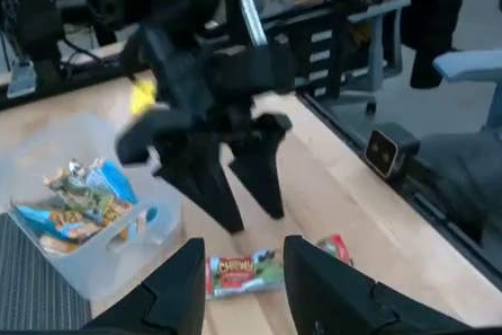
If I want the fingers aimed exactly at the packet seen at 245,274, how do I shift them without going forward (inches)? The offset is 0.9 inches to the right and 5.0 inches down.
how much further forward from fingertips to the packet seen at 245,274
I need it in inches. 7.0 inches ahead.
